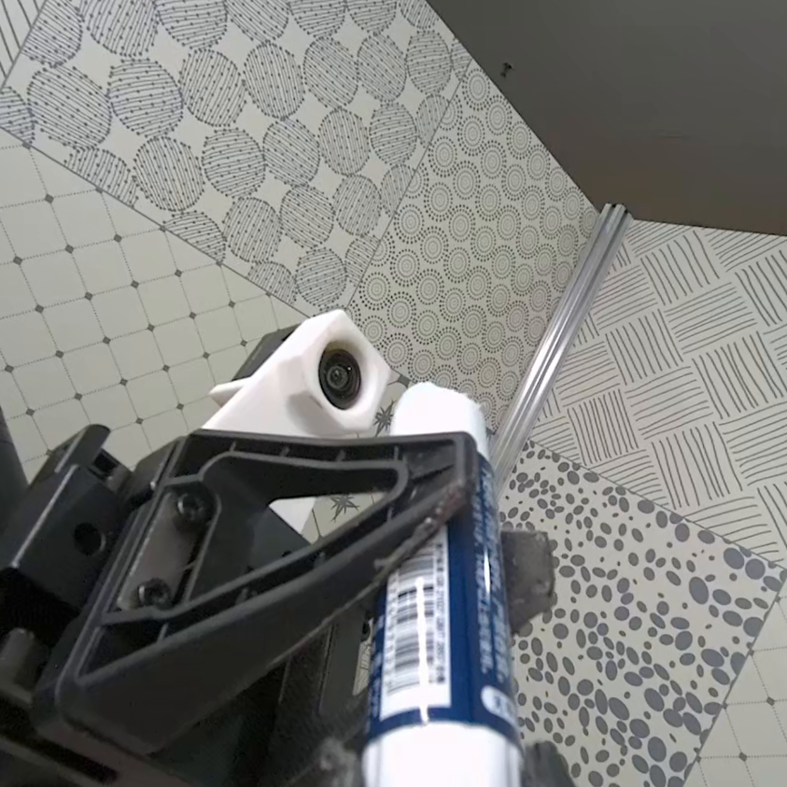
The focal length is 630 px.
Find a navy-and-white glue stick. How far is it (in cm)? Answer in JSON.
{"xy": [439, 757], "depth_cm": 8.7}
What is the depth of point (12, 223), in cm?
51.6
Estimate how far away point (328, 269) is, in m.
0.685
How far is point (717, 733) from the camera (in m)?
0.613
